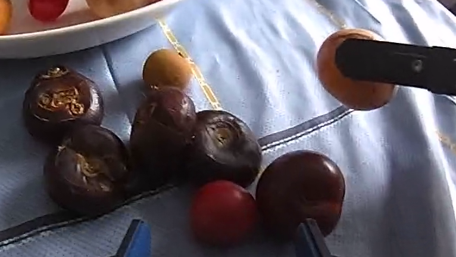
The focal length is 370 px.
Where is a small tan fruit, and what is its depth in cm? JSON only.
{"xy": [166, 70], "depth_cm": 19.9}
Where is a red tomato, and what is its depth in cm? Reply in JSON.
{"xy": [223, 220], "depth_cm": 14.6}
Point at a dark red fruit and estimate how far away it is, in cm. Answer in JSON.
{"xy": [300, 194], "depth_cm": 14.8}
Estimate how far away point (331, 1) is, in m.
0.331
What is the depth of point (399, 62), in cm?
14.1
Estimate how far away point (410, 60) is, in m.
0.136
